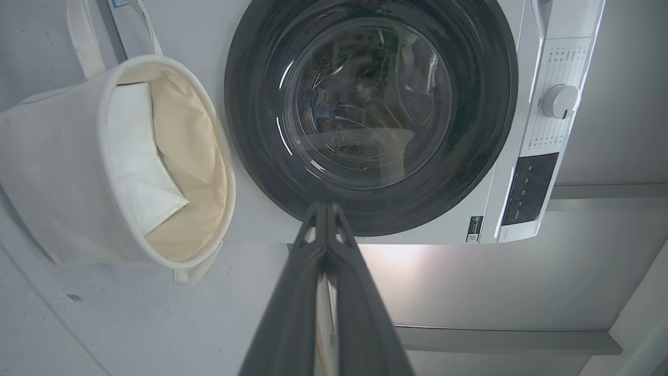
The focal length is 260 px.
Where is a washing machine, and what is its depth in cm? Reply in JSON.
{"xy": [397, 102], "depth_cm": 47.5}
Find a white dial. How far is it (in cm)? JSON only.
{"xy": [560, 101], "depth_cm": 38.2}
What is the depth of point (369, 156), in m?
0.519
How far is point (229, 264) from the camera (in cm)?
88.2
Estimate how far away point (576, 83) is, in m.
0.378
